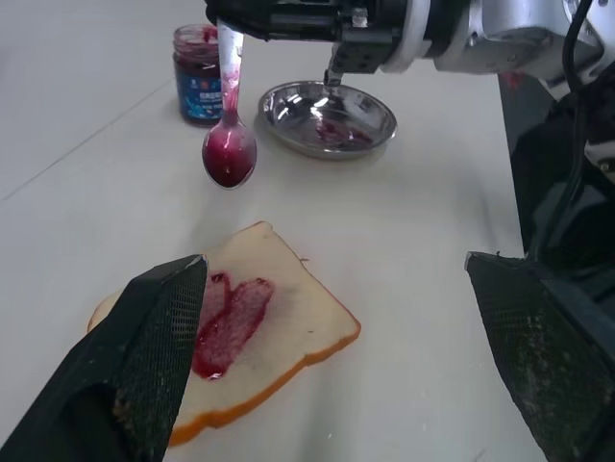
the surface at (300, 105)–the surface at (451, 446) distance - 34.2 centimetres.
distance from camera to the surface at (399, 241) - 29.9 centimetres.
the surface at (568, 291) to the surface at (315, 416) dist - 16.0 centimetres.
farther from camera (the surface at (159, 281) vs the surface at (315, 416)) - The surface at (315, 416).
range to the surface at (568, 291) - 6.9 centimetres.
